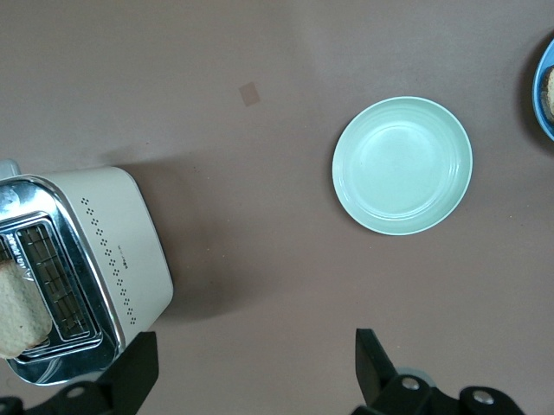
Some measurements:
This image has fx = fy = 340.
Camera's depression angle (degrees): 79
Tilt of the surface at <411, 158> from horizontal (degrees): 1
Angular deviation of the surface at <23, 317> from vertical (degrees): 52
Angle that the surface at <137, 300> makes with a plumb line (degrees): 1
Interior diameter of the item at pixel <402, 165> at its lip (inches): 7.3
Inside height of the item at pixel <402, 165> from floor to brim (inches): 0.5
